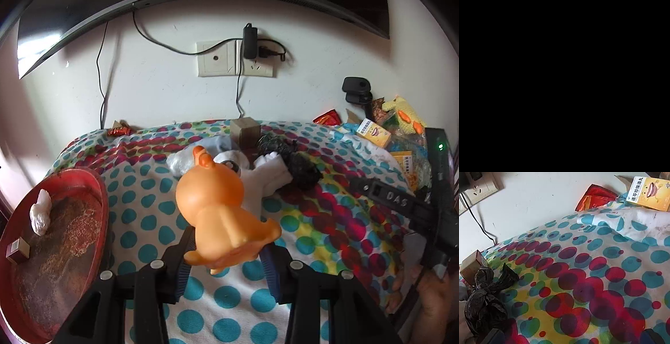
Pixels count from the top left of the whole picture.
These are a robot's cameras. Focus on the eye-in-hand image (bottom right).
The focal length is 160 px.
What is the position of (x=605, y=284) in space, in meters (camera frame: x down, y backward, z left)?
(0.028, -0.171, -0.045)

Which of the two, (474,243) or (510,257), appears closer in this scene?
(510,257)

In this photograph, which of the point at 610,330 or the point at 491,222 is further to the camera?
the point at 491,222

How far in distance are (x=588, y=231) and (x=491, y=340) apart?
0.752ft

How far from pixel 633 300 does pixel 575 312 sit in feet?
0.197

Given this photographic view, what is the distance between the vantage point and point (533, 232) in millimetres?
351

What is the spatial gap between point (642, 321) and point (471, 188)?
15.04 inches

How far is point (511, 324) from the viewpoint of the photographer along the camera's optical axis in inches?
6.75

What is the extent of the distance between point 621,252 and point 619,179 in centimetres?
21.3

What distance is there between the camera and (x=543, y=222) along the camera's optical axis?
371 millimetres

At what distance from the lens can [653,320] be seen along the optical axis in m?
0.119

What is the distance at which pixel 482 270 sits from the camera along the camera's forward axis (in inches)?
8.68

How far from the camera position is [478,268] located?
0.258m

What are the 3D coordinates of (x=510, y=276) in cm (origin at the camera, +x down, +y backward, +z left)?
(2.5, -22.8, 7.9)

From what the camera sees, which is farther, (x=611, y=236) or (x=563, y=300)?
(x=611, y=236)

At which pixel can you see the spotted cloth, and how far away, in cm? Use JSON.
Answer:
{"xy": [625, 302], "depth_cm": 14.4}

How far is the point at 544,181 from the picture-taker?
318 millimetres

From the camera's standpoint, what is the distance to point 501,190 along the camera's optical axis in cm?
31.5
